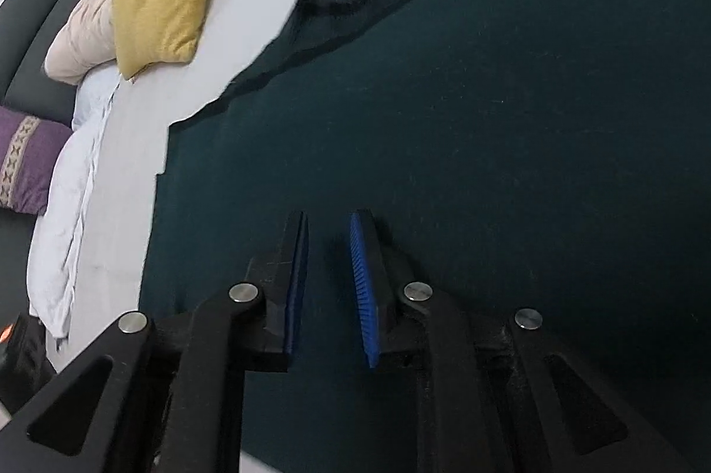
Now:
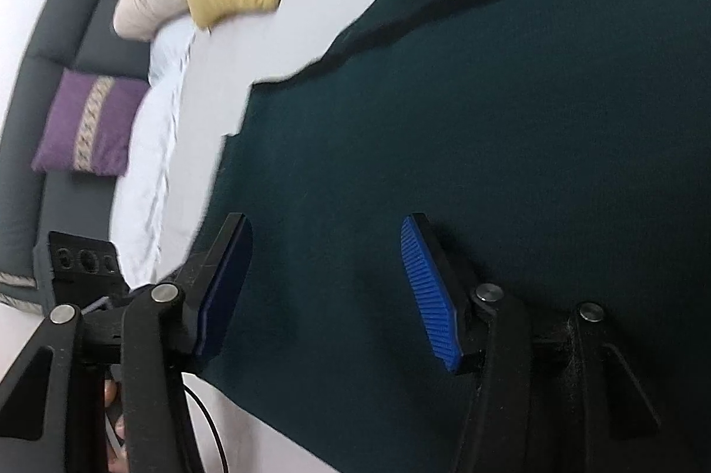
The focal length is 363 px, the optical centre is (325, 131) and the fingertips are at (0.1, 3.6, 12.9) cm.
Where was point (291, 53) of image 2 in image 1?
[198, 98]
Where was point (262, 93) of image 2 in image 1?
[176, 132]
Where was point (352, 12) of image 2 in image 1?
[244, 65]
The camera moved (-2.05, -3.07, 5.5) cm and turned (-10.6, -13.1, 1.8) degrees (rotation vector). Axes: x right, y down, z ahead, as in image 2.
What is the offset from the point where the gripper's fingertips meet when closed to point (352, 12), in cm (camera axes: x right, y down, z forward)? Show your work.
In image 1: (244, 65)
Lens distortion: too large to triangulate
Depth ≈ 23.8 cm
Right of the camera ≈ 1.8 cm
Down from the camera ≈ -8.1 cm
Offset = (right, down, depth) - fingertips = (1.8, -8.1, 23.8) - (0.1, 3.6, 12.9) = (1.7, -11.7, 10.9) cm
If I closed now, would that point be between the fingertips? no
